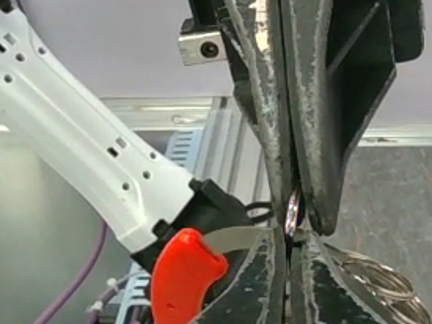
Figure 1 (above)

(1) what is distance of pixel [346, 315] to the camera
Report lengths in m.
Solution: 0.094 meters
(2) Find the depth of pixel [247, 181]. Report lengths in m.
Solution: 0.742 meters
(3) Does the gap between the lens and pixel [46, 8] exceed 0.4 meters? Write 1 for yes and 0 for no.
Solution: 1
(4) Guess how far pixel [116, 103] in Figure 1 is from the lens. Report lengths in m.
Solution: 0.875 meters
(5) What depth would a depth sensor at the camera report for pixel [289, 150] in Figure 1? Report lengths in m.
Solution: 0.150 meters
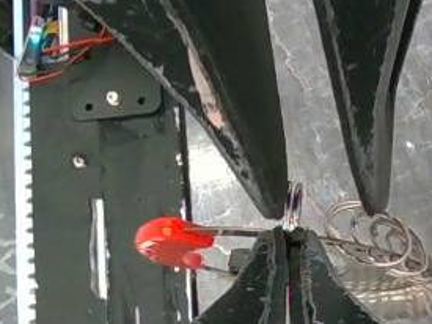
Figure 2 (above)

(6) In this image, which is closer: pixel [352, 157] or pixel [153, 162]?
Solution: pixel [352, 157]
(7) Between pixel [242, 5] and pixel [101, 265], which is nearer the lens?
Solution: pixel [242, 5]
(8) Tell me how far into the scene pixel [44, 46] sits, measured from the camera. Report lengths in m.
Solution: 0.538 meters
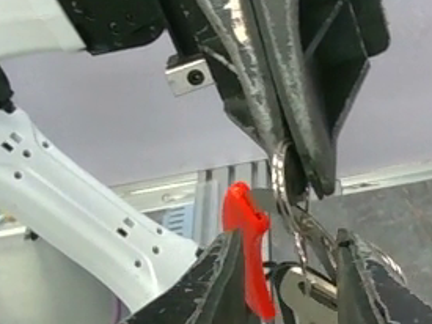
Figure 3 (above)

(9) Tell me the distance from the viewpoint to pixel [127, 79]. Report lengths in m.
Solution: 0.806 meters
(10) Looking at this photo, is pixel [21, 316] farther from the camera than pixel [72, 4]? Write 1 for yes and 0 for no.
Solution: 1
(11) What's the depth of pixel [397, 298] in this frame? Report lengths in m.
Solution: 0.100 meters
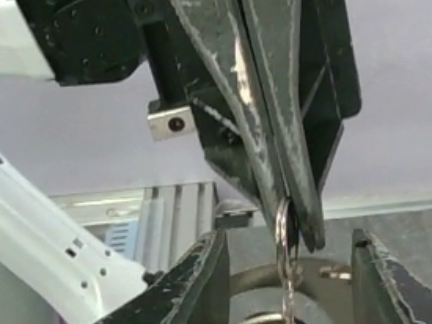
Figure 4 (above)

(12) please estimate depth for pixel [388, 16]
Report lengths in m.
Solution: 0.733 meters
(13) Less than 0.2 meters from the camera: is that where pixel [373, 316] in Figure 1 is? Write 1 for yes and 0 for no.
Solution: 1
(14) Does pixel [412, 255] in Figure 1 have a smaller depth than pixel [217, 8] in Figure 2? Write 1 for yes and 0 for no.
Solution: 0
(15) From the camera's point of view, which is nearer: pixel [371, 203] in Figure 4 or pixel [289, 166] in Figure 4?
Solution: pixel [289, 166] in Figure 4
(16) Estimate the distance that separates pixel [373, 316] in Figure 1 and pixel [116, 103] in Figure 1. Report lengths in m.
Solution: 0.801 meters
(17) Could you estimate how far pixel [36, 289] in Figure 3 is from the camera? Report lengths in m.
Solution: 0.796 meters
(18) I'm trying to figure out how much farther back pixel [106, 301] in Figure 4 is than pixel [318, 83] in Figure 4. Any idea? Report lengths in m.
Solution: 0.317 meters
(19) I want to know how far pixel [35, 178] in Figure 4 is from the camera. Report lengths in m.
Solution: 0.900 meters
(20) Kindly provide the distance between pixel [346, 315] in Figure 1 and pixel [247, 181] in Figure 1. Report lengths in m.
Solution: 0.648 meters
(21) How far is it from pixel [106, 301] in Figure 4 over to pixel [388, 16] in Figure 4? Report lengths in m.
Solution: 0.430 meters
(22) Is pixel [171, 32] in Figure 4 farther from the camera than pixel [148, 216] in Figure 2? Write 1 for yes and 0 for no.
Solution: 0
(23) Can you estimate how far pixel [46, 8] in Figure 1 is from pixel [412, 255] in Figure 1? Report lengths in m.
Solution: 0.494 meters
